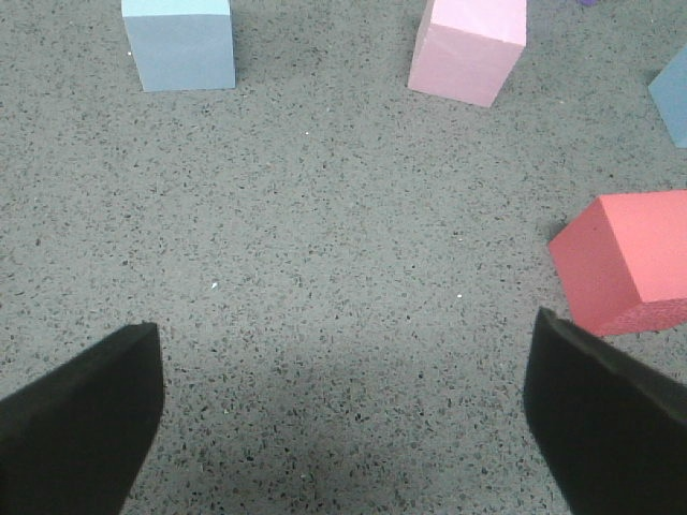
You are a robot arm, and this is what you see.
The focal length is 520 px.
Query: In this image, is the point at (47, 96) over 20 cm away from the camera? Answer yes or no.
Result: Yes
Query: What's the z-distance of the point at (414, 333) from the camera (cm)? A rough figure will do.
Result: 30 cm
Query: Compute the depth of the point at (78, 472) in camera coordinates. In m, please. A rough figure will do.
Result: 0.07 m
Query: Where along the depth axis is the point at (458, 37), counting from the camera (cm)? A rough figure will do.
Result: 34 cm
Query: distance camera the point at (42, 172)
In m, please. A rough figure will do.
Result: 0.31 m
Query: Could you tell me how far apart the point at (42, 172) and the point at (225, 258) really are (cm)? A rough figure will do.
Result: 12 cm
